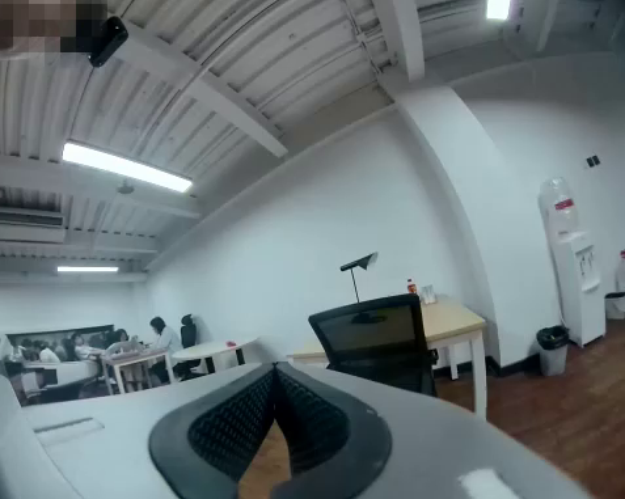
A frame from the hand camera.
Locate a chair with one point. column 376, row 341
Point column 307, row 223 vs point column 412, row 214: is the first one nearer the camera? no
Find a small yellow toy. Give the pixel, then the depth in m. I'd need a view that shows the small yellow toy, and this one doesn't.
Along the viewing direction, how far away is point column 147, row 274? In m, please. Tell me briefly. About 3.94 meters from the camera.
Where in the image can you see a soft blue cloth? This image doesn't seem to have a soft blue cloth in it.
